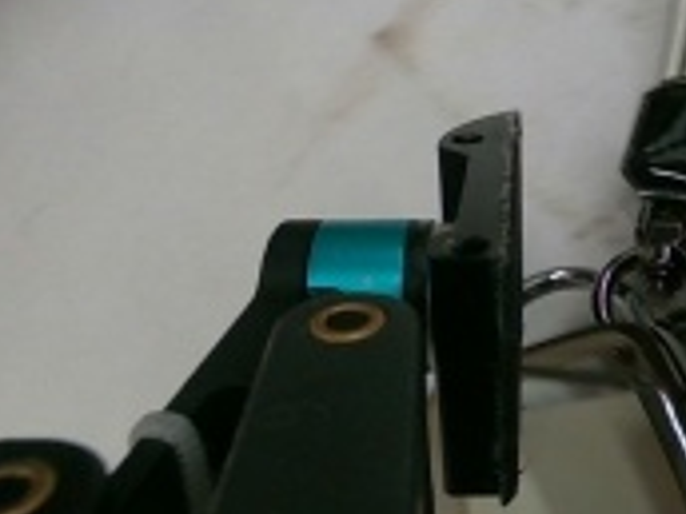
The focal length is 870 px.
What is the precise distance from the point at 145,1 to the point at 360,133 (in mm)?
83

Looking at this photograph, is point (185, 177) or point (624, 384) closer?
point (624, 384)

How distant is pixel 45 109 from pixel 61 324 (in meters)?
0.061

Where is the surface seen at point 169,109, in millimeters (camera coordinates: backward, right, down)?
(-187, -34, -30)

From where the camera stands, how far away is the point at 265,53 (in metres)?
0.178

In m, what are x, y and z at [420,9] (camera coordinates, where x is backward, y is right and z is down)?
(-0.159, 0.014, -0.045)

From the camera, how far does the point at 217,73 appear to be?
0.184 m

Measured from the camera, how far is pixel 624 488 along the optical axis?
0.094 meters

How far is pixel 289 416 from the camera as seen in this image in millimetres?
68

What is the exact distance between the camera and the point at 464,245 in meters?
0.081

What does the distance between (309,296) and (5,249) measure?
0.404 ft

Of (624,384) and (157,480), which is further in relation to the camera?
(624,384)

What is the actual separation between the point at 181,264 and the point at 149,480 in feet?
0.314

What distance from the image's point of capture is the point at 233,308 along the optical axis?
152mm

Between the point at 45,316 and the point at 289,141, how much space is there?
58 mm

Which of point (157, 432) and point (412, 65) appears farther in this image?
point (412, 65)

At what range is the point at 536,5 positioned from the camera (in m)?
0.143

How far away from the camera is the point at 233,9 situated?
191mm

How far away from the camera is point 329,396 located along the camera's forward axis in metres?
0.069

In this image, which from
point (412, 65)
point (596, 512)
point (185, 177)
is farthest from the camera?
point (185, 177)

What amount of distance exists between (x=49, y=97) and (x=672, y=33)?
0.146 metres

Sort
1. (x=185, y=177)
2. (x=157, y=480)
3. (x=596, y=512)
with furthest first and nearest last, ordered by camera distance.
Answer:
(x=185, y=177) > (x=596, y=512) > (x=157, y=480)

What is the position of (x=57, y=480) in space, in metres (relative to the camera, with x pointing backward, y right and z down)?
(-0.067, -0.019, 0.016)
